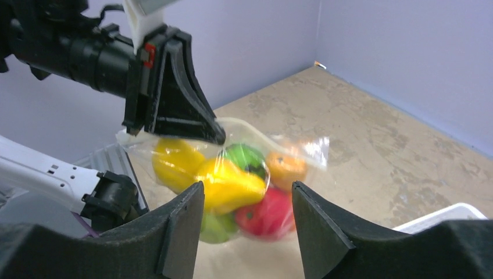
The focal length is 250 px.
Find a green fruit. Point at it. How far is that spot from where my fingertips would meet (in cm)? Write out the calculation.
Where the fingertips would meet: at (247, 187), depth ≈ 14.8 cm
Green fruit: at (240, 153), depth ≈ 29.8 cm
Forward = object depth − fingertip depth = 29.8 − 14.8 = 15.0 cm
Right of the fingertips ≈ -1.1 cm
Down from the fingertips ≈ -1.3 cm
Straight-line distance = √(forward² + right² + down²) = √(15.0² + (-1.1)² + (-1.3)²) = 15.1 cm
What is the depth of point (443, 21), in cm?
56.3
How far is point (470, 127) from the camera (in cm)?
61.0
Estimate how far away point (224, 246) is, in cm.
48.8
